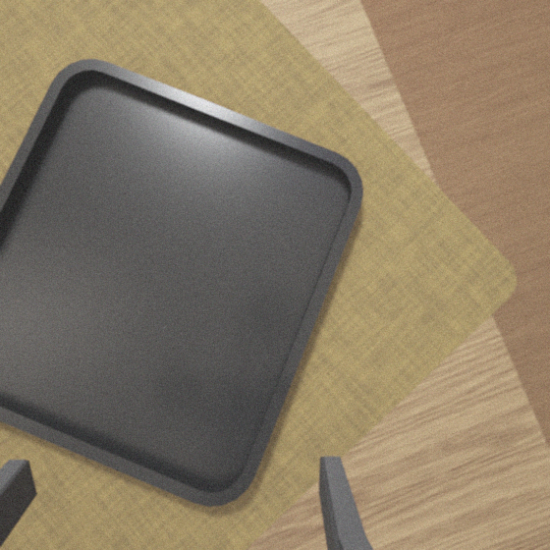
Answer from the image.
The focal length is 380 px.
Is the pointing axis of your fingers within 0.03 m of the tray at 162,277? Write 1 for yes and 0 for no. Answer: 0
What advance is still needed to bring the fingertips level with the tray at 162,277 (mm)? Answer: 120 mm.
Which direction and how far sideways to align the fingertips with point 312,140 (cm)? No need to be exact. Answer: 6 cm right.
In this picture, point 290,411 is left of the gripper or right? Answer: Right.
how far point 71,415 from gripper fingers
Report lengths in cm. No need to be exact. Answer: 13 cm.
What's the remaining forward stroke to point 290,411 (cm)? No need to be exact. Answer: 9 cm.
